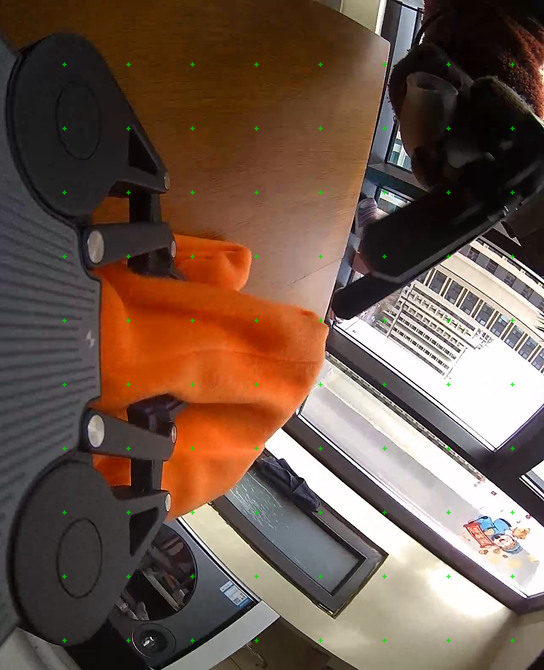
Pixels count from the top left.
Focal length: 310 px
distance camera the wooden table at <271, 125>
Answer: about 17.2 cm
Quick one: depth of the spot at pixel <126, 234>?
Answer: about 6.8 cm
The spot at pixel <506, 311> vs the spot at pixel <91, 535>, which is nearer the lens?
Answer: the spot at pixel <91, 535>
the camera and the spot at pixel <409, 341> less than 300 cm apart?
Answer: yes
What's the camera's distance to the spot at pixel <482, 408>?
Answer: about 93.0 cm
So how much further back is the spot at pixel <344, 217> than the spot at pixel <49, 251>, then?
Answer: about 26.1 cm
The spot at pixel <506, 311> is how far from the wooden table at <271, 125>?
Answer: about 95.2 cm
